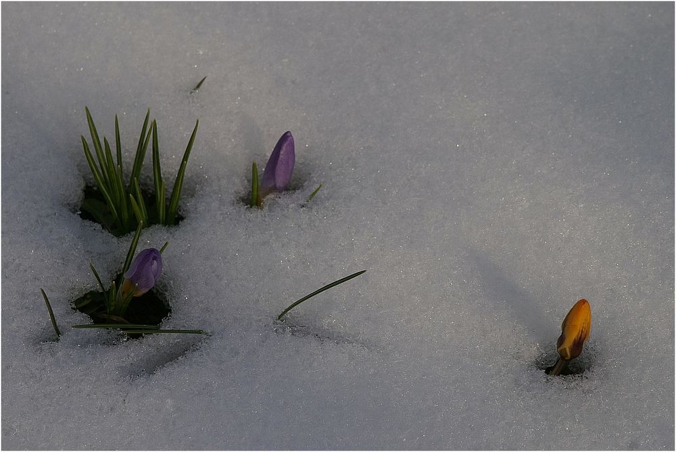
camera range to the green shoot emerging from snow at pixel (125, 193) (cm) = 55.0
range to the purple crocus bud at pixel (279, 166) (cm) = 55.4
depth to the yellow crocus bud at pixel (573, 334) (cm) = 50.7
